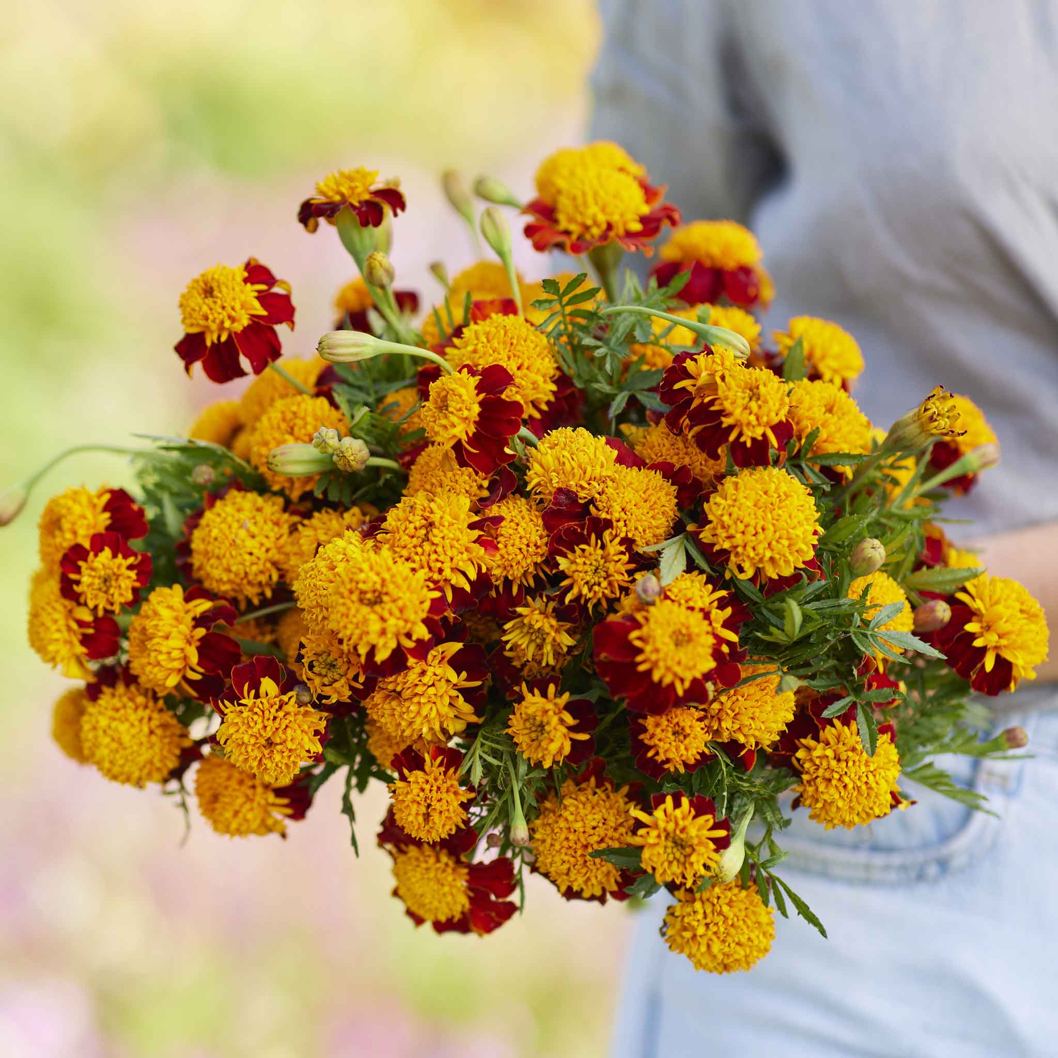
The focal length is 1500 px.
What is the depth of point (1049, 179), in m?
0.707
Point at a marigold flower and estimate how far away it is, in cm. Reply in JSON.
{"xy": [583, 836], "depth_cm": 51.7}
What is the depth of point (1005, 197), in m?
0.711
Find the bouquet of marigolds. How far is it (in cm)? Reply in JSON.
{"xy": [537, 572], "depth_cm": 50.5}
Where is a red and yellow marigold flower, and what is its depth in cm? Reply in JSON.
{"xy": [596, 202], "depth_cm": 57.8}
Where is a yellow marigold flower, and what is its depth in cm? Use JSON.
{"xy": [762, 523], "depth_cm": 48.1}
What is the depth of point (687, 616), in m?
0.470
